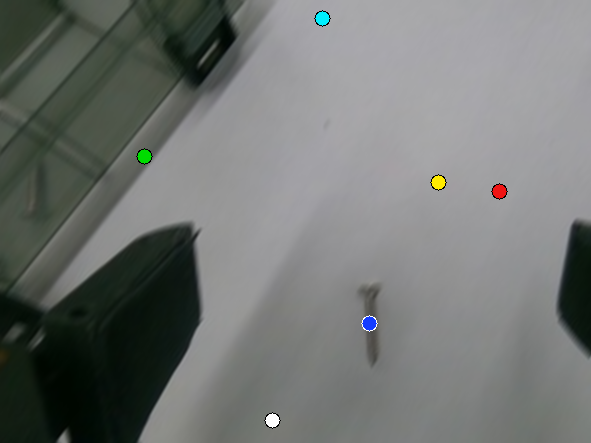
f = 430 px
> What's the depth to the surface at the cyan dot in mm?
172 millimetres
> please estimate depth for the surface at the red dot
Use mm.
145 millimetres
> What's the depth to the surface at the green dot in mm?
162 millimetres
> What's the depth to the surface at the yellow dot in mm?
148 millimetres
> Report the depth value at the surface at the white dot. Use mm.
133 millimetres
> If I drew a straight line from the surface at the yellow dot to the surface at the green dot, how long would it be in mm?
107 millimetres
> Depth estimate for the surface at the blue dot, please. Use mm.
137 millimetres
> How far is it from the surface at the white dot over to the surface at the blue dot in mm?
42 millimetres
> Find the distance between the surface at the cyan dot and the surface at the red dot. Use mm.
98 millimetres
